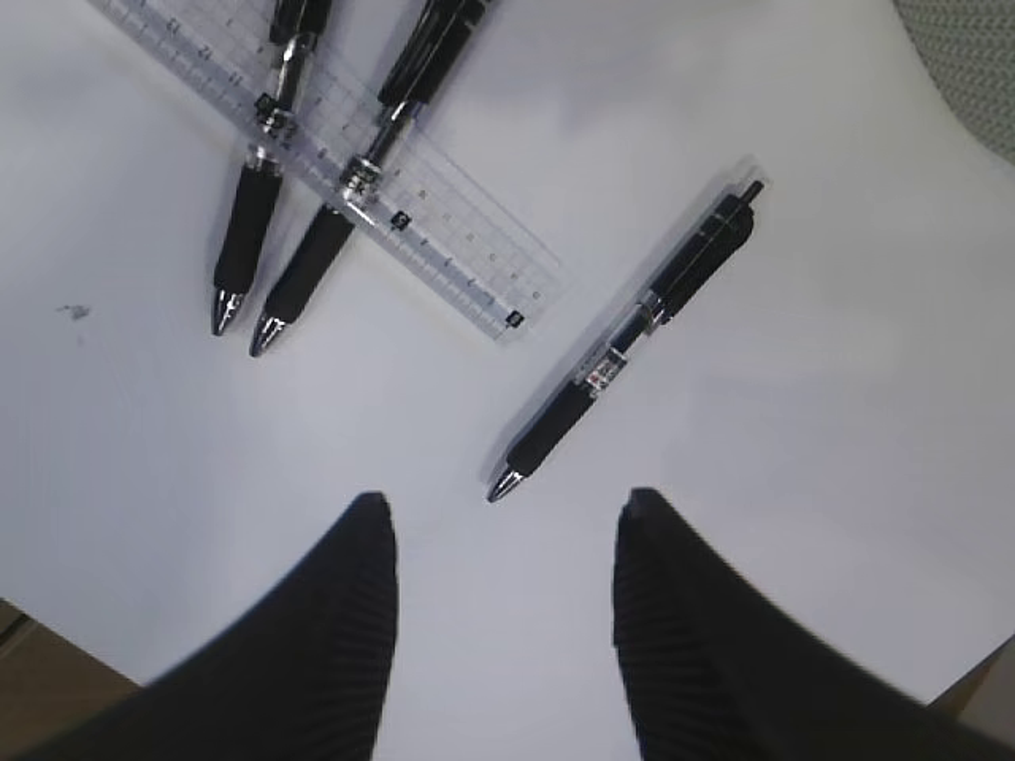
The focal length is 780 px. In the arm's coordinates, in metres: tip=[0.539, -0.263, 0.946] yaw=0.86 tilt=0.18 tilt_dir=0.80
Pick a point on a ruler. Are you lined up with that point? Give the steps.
Ruler: pixel (463, 267)
Spot straight below the gripper: (411, 241)
Error right in the picture: about 0.016 m
Error up in the picture: about -0.010 m
Picture right, in the arm's axes = (cos(yaw), sin(yaw)) = (cos(0.86), sin(0.86)) = (0.652, 0.758)
Picture up, in the arm's axes = (-sin(yaw), cos(yaw)) = (-0.758, 0.652)
Move = error right * picture right + error up * picture up = 0.016 * (0.652, 0.758) + (-0.010) * (-0.758, 0.652) = (0.018, 0.006) m
Goal = tip + move = (0.539, -0.263) + (0.018, 0.006) = (0.557, -0.257) m
Distance to move = sqrt(0.018^2 + 0.006^2) = 0.019 m
Lined up (within 0.02 m)? 0.019 < 0.02, so yes
